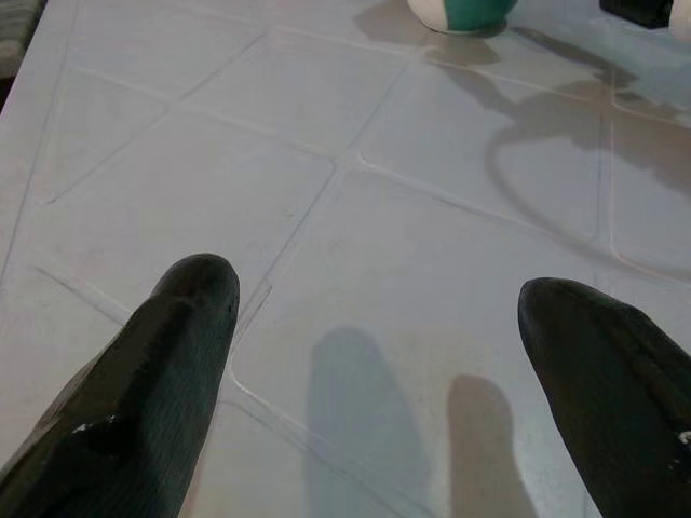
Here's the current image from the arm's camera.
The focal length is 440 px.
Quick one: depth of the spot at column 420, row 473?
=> around 117 millimeters
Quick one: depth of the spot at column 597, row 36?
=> around 283 millimeters
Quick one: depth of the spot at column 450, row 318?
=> around 147 millimeters
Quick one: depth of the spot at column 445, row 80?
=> around 248 millimeters
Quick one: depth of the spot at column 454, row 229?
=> around 174 millimeters
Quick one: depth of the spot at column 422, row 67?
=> around 258 millimeters
